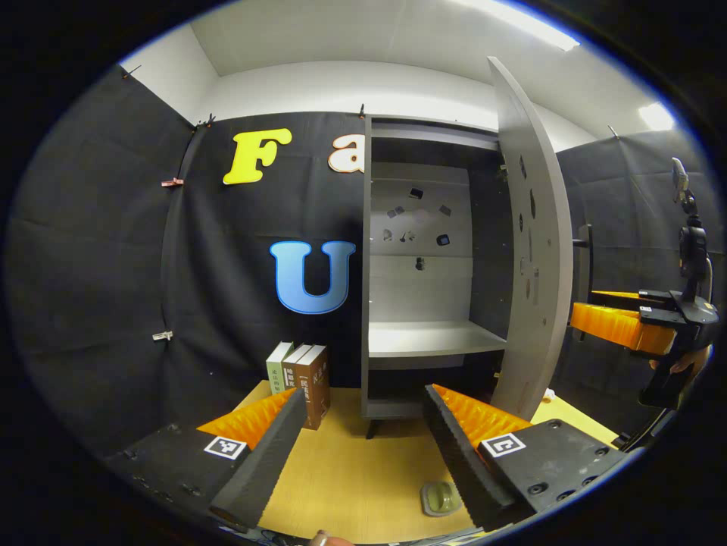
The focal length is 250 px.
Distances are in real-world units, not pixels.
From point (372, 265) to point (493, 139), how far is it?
596mm

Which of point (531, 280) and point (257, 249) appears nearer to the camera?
point (531, 280)

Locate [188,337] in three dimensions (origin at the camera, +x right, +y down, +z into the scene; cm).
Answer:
(-74.2, 31.1, 80.3)

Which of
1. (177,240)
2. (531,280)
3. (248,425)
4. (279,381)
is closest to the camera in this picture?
(248,425)

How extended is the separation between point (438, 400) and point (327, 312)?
0.839m

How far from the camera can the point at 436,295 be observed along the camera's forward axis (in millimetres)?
800

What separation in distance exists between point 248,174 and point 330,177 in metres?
0.354

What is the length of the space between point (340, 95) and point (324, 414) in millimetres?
1621

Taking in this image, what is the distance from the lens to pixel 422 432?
55.1 centimetres

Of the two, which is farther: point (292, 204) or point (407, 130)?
point (292, 204)

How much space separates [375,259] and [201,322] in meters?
0.776

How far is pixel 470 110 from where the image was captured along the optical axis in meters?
0.888

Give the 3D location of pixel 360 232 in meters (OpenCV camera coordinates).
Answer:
(-0.013, -0.183, 0.948)

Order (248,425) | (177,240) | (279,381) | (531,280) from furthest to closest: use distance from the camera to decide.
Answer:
(177,240) > (279,381) > (531,280) > (248,425)

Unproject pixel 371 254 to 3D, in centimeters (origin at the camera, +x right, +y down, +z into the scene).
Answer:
(2.7, -7.0, 80.3)

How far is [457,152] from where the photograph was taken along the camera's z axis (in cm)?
58.9

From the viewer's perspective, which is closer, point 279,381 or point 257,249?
point 279,381

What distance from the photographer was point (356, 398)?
76.8 centimetres

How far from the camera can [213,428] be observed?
81 mm

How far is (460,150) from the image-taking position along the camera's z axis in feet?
1.848

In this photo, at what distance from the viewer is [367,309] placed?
0.513 meters

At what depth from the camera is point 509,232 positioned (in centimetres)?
53.9

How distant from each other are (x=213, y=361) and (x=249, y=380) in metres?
0.188
